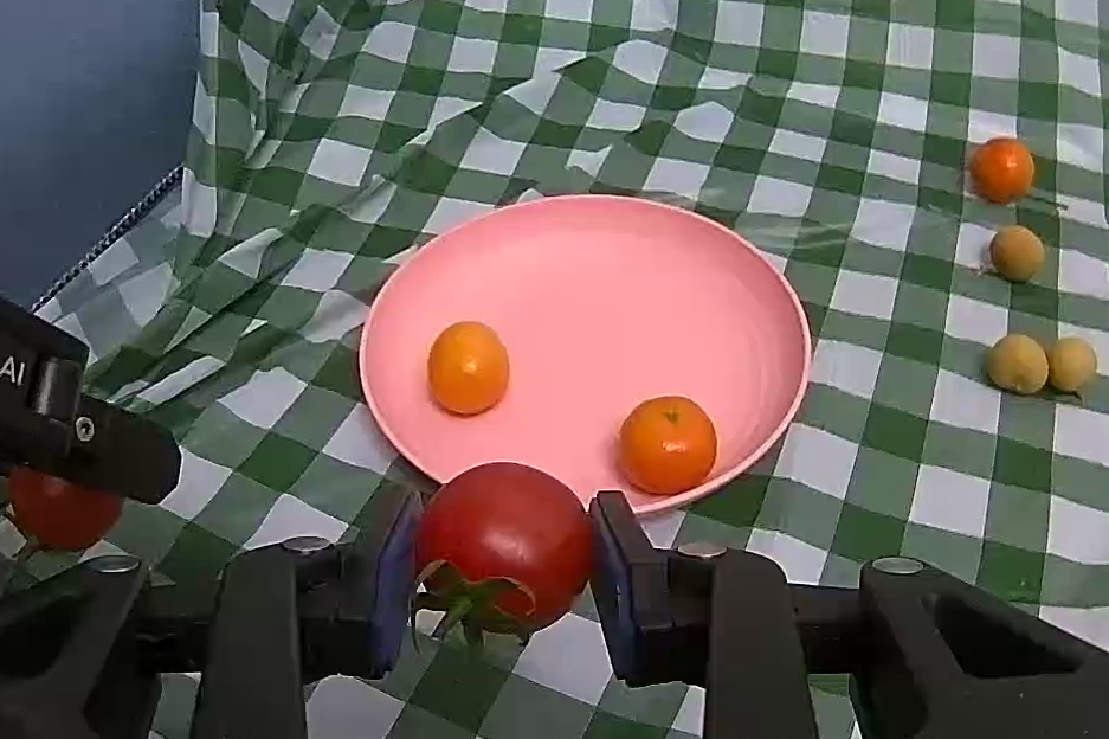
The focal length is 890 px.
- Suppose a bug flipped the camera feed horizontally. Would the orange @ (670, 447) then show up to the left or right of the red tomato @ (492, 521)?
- left
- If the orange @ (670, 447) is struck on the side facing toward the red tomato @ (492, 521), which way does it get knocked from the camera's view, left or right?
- right
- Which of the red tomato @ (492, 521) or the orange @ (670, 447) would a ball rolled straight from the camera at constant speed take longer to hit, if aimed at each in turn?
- the orange
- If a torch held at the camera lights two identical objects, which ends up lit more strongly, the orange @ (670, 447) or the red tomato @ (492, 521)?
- the red tomato
